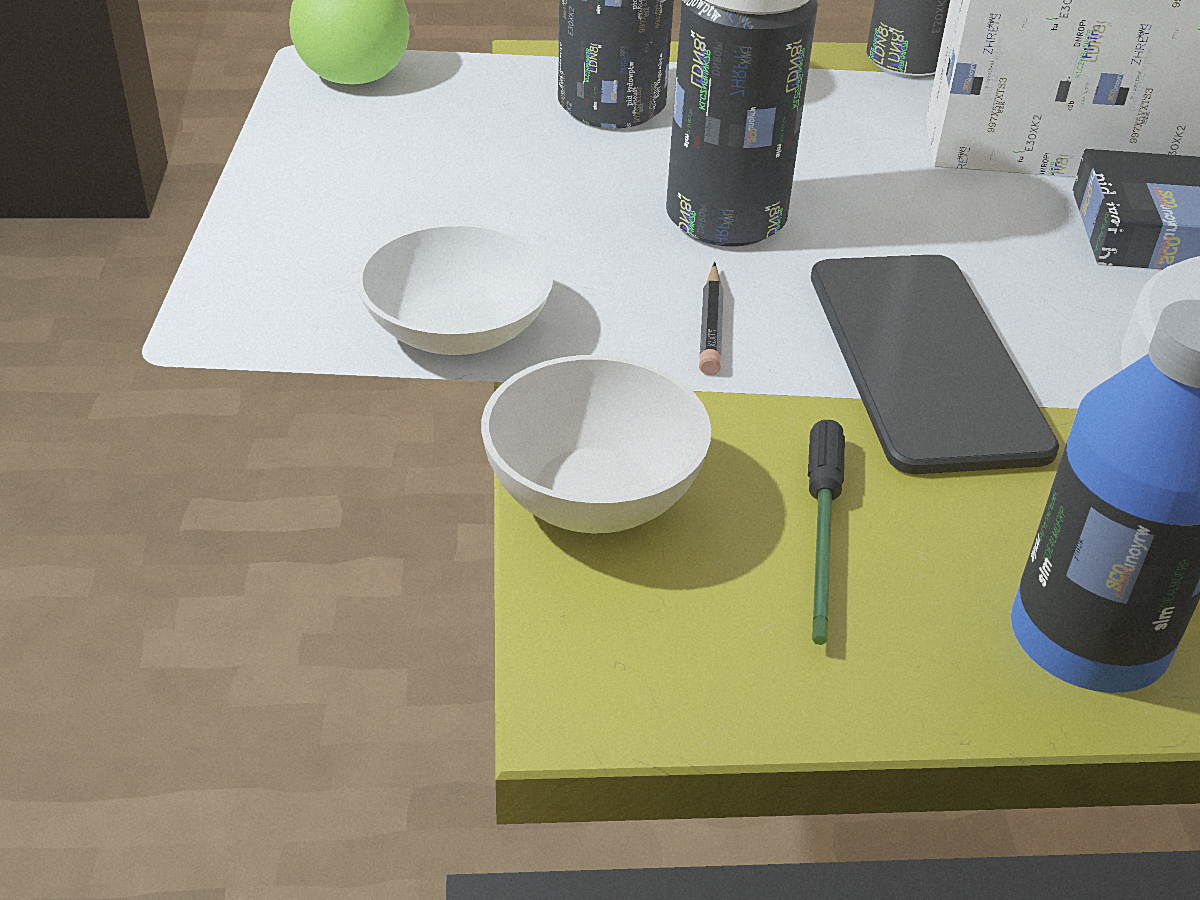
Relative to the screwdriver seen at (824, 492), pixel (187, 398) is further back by 143 centimetres.
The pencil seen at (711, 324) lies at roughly 66 centimetres from the camera.
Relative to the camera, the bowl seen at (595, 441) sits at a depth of 60 centimetres.
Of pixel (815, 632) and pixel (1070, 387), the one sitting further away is pixel (1070, 387).
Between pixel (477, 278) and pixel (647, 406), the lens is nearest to pixel (647, 406).
